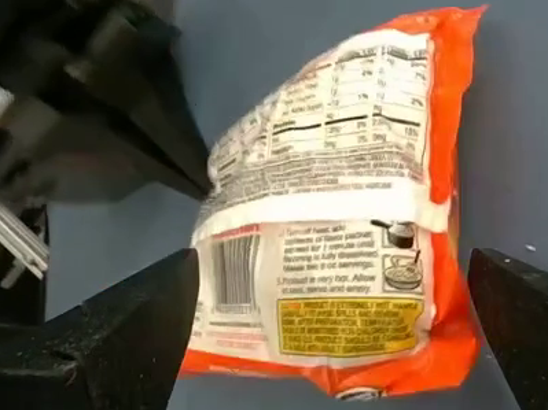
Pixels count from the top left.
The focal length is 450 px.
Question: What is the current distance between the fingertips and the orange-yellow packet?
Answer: 1.2 centimetres

